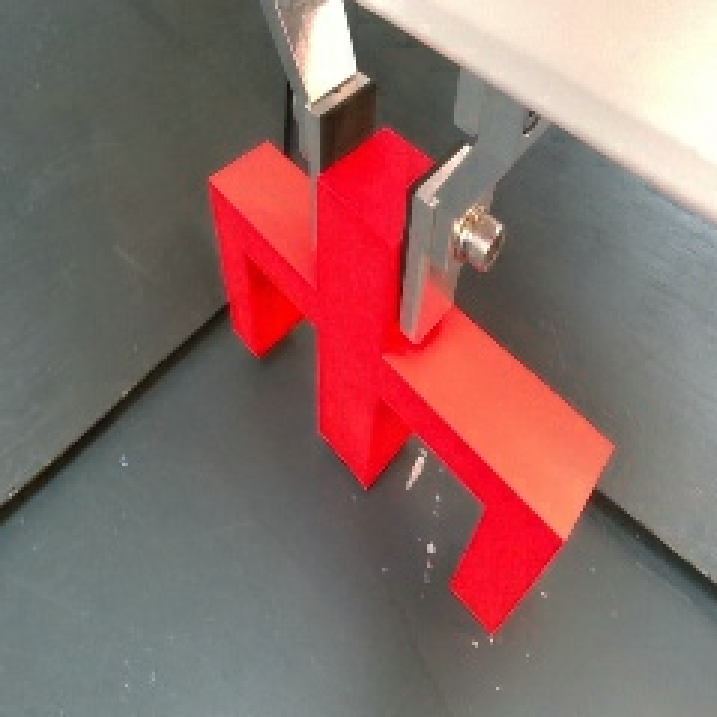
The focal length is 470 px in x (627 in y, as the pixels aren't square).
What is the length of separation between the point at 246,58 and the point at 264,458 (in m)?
0.169

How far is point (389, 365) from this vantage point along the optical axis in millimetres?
151

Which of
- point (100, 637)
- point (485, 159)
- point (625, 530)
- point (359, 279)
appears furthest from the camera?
point (625, 530)

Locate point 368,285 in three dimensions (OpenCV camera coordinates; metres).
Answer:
(0.003, -0.016, 0.141)

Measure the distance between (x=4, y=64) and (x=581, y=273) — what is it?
10.02 inches

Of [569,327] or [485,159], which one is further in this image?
[569,327]

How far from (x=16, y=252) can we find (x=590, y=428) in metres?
0.228

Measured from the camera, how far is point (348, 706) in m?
0.161

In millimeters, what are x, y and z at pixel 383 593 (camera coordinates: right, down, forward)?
(10, 68, 181)

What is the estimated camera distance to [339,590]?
18.1 centimetres

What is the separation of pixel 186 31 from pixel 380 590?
0.745 ft

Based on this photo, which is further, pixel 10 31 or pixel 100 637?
pixel 10 31

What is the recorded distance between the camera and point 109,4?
0.219 m

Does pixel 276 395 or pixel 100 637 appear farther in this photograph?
pixel 276 395

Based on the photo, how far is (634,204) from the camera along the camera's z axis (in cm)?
19.0

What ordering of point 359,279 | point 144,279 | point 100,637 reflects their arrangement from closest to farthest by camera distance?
point 359,279 → point 100,637 → point 144,279

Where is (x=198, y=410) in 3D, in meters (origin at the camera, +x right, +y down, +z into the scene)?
(-0.077, 0.019, 0.224)

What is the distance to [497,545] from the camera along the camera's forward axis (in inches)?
5.83

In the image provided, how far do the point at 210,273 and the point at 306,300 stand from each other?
0.094 m

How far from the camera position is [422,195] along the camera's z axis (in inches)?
4.51

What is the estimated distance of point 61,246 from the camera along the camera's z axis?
0.672 feet

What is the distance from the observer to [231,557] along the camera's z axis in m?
0.187

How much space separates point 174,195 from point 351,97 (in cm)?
13.7
